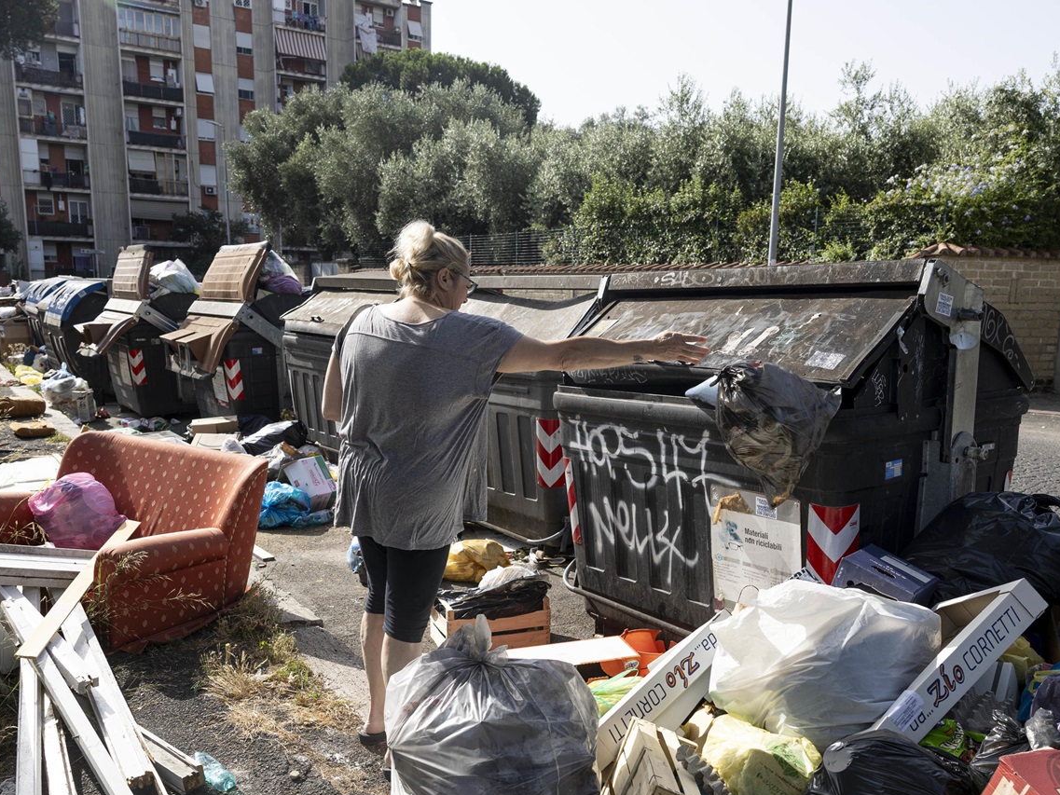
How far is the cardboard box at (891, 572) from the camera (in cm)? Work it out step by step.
Endpoints: (839, 562), (937, 583)
True size ≈ 32.9 cm
Apparent size = sqrt((937 - 839)^2 + (583 - 562)^2) = 100 px
Focal length ≈ 930 px
Distance = focal length * true size / apparent size = 930 * 32.9 / 100 = 306.0 cm
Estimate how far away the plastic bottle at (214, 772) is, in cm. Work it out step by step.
Endpoints: (193, 754), (233, 790)
True size ≈ 16.3 cm
Apparent size = sqrt((233 - 193)^2 + (790 - 754)^2) = 54 px
Distance = focal length * true size / apparent size = 930 * 16.3 / 54 = 280.7 cm
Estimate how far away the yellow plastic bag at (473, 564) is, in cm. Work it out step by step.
Endpoints: (447, 561), (510, 561)
True size ≈ 34.0 cm
Apparent size = 510 - 447 = 63 px
Distance = focal length * true size / apparent size = 930 * 34.0 / 63 = 501.9 cm
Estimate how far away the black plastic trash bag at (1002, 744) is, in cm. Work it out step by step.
Endpoints: (969, 770), (1022, 725)
True size ≈ 17.9 cm
Apparent size = sqrt((1022 - 969)^2 + (770 - 725)^2) = 70 px
Distance = focal length * true size / apparent size = 930 * 17.9 / 70 = 237.8 cm
